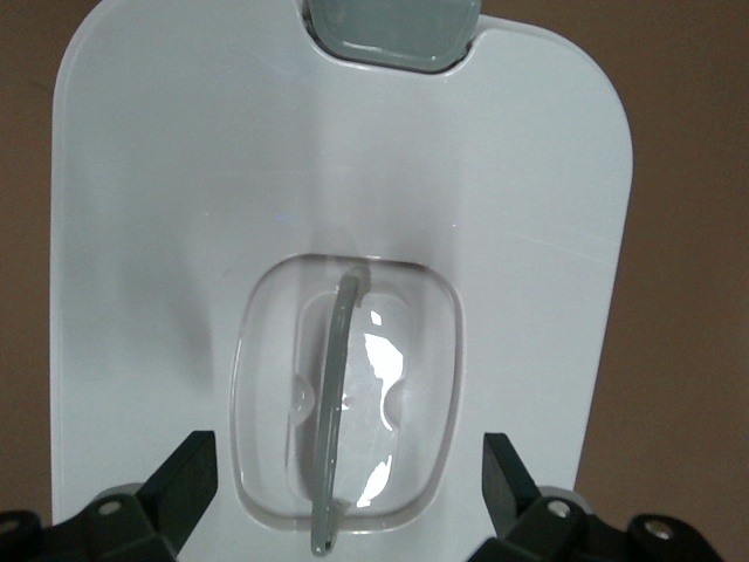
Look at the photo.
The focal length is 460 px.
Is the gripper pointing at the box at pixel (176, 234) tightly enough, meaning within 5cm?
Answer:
no
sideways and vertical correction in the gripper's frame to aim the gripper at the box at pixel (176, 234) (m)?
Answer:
0.067m left; 0.081m up
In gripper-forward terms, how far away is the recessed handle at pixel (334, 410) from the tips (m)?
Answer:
0.027m
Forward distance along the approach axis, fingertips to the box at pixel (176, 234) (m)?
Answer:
0.016m
